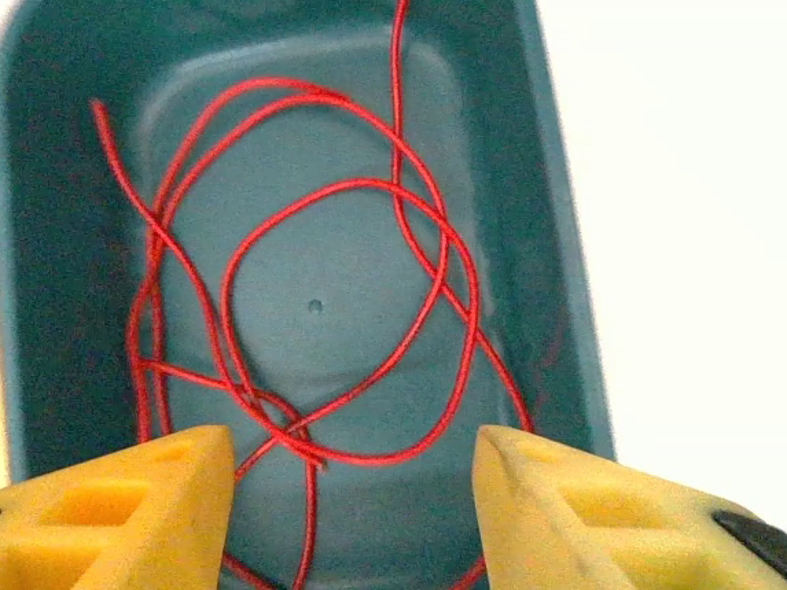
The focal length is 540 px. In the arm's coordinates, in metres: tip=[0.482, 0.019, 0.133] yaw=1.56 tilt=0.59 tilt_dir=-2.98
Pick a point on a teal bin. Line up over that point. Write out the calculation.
Teal bin: pixel (19, 275)
Spot straight below the gripper: (385, 383)
Error right in the picture ~ -0.105 m
Error up in the picture ~ 0.037 m
Picture right, in the arm's axes = (cos(yaw), sin(yaw)) = (cos(1.56), sin(1.56)) = (0.011, 1.000)
Picture up, in the arm's axes = (-sin(yaw), cos(yaw)) = (-1.000, 0.011)
Move = error right * picture right + error up * picture up = -0.105 * (0.011, 1.000) + 0.037 * (-1.000, 0.011) = (-0.038, -0.105) m
New position = tip + move = (0.482, 0.019) + (-0.038, -0.105) = (0.444, -0.086) m
Length of the move = sqrt((-0.038)**2 + (-0.105)**2) = 0.112 m
Lined up to begin with (within 0.02 m)? 0.112 >= 0.02, so no
